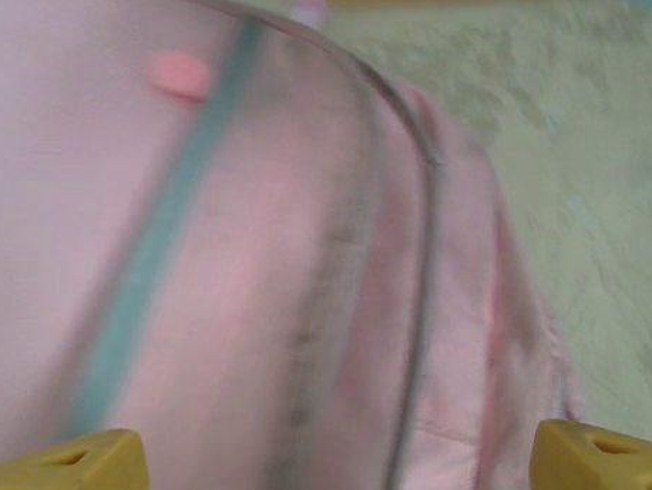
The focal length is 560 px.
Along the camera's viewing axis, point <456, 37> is 40.6 cm out.
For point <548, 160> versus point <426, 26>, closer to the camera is point <548, 160>.
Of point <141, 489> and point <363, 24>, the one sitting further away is point <363, 24>.
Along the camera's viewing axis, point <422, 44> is 39.8 cm out.
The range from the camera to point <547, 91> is 38.5 cm.
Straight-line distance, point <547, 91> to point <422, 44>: 9.3 cm.
